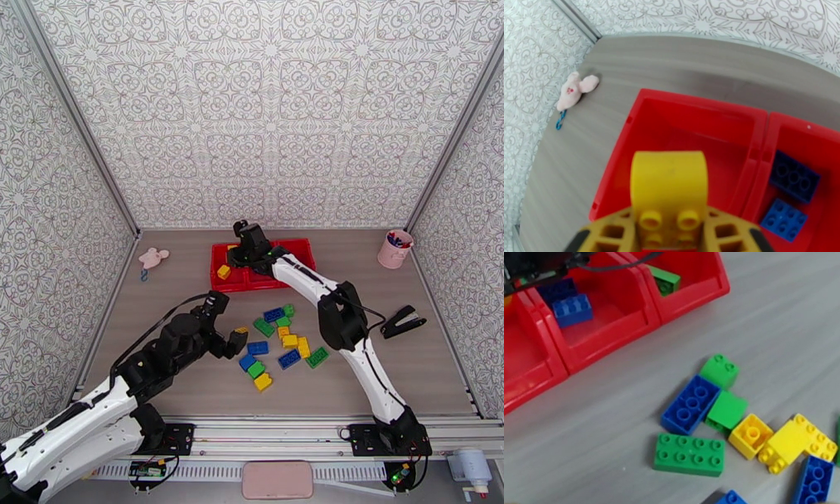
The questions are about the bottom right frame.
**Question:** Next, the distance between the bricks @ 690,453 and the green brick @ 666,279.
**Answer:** about 24 centimeters

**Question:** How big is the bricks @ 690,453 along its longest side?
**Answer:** about 6 centimeters

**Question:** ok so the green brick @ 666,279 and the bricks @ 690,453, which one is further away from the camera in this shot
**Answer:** the green brick

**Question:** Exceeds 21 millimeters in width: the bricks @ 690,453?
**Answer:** yes

